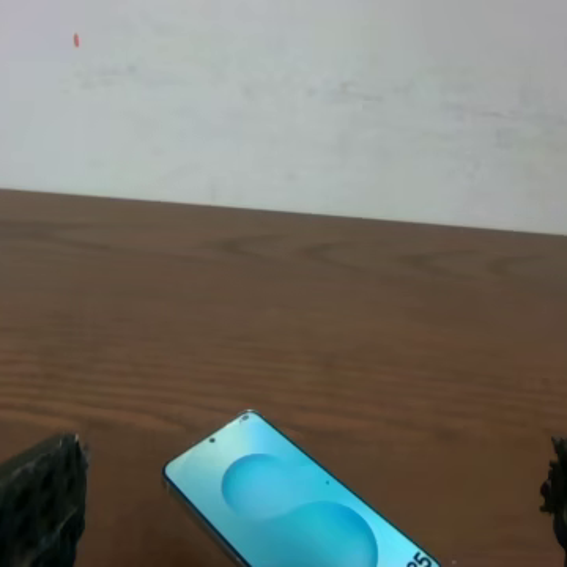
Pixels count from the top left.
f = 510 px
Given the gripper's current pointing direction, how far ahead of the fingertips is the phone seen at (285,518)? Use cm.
That'd be 11.0 centimetres.
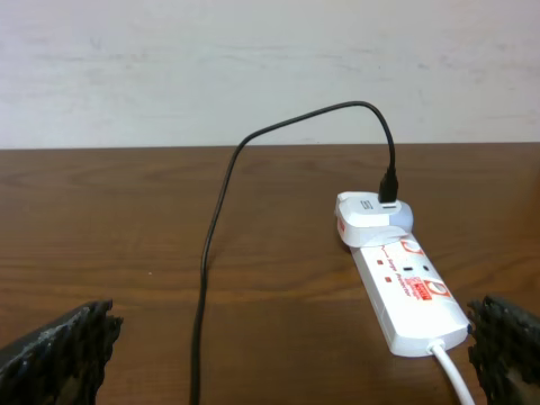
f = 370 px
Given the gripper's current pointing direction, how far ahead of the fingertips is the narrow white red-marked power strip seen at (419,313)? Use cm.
That'd be 14.7 centimetres.
